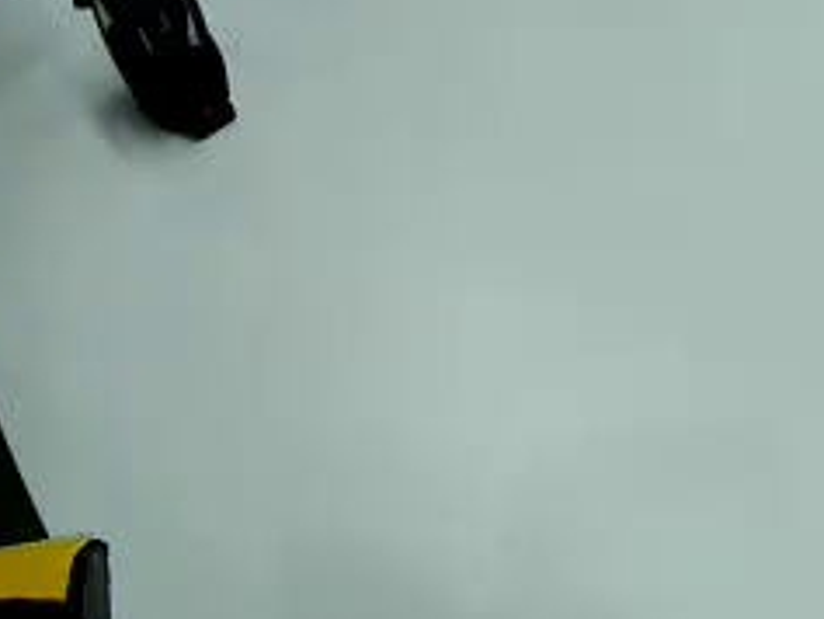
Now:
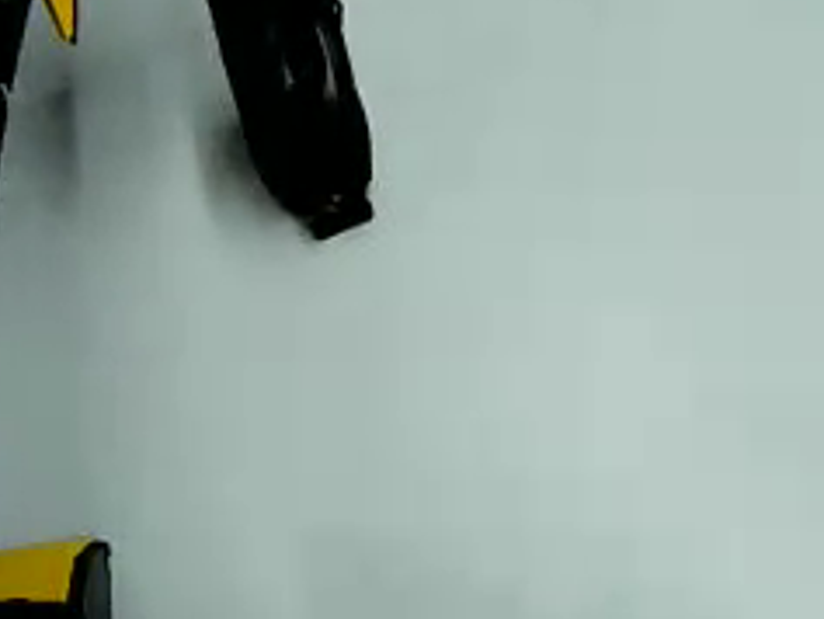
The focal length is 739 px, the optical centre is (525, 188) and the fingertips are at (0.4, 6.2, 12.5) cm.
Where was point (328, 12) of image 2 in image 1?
out of view
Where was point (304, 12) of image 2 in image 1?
out of view
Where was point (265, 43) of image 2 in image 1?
out of view
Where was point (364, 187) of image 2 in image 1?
[226, 97]
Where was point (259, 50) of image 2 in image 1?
[134, 5]
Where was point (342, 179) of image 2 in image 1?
[210, 95]
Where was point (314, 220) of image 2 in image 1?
[192, 127]
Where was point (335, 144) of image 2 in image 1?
[201, 72]
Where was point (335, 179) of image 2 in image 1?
[205, 96]
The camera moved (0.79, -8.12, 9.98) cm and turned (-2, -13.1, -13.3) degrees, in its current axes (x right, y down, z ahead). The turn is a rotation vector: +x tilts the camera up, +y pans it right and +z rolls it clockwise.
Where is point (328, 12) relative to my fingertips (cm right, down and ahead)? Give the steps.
In image 1: out of view, so can't triangulate
Depth ~ 25.8 cm
Right of the camera ~ -7.2 cm
Down from the camera ~ -6.5 cm
Offset = (right, down, depth) - fingertips = (-7.2, -6.5, 25.8) - (0.4, 6.2, 12.5) = (-7.6, -12.7, 13.3) cm
Would closing now pinch that exact spot? no
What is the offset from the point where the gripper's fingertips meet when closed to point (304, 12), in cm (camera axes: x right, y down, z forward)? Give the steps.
In image 1: out of view, so can't triangulate
Depth ~ 25.3 cm
Right of the camera ~ -8.0 cm
Down from the camera ~ -6.4 cm
Offset = (right, down, depth) - fingertips = (-8.0, -6.4, 25.3) - (0.4, 6.2, 12.5) = (-8.4, -12.6, 12.8) cm
Would closing now pinch that exact spot? no
